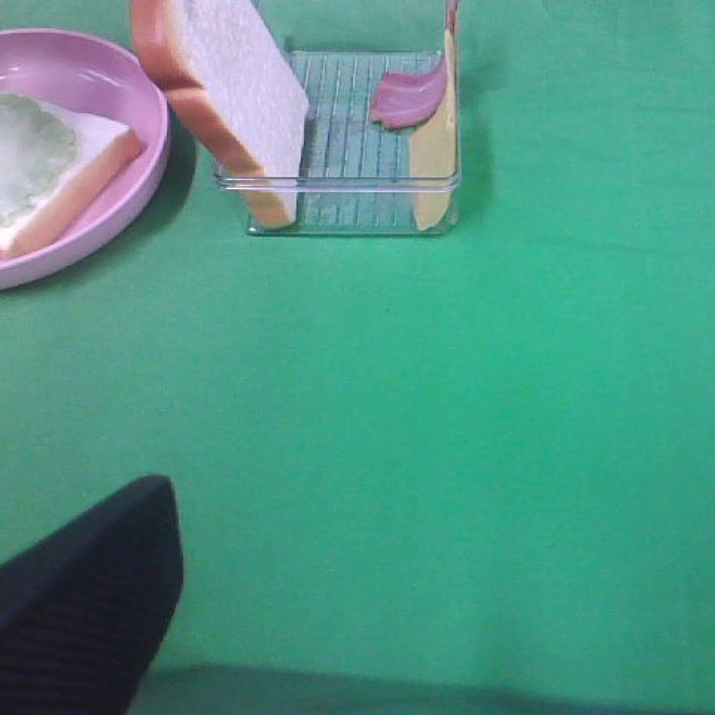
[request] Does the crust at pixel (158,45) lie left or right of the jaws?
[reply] left
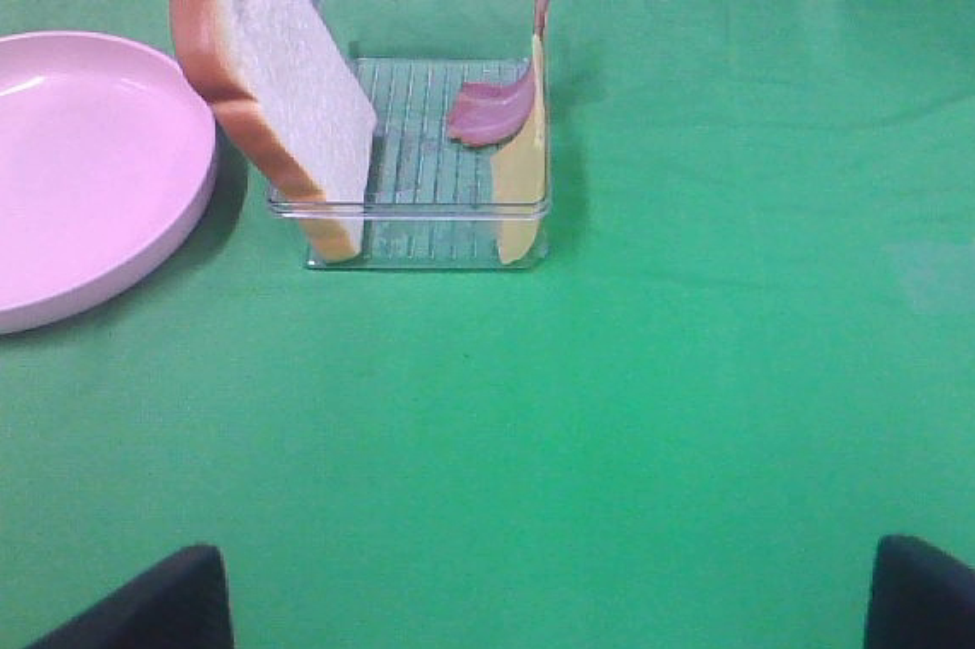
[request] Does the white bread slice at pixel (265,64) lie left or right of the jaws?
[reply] left
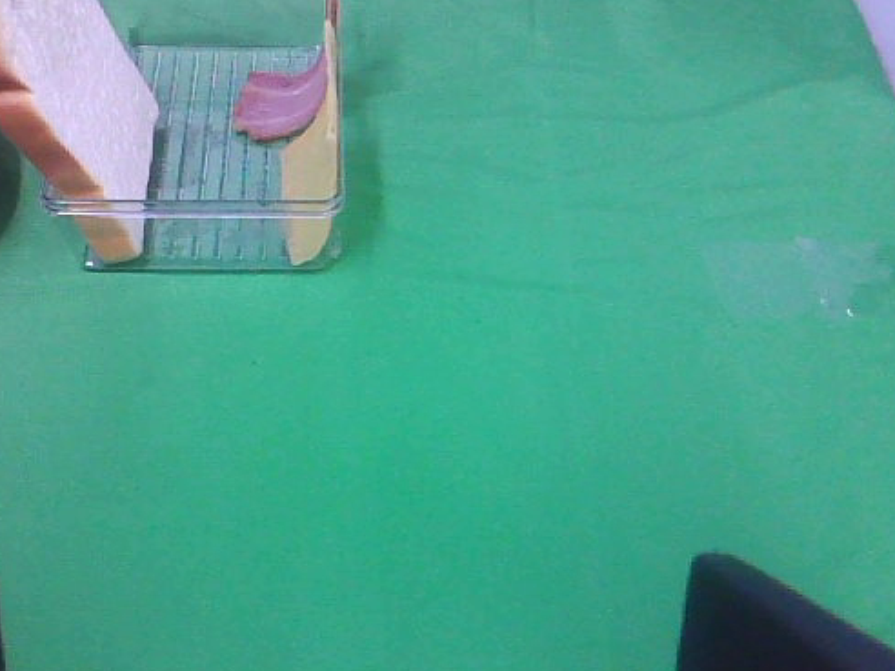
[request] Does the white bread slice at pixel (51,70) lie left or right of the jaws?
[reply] left
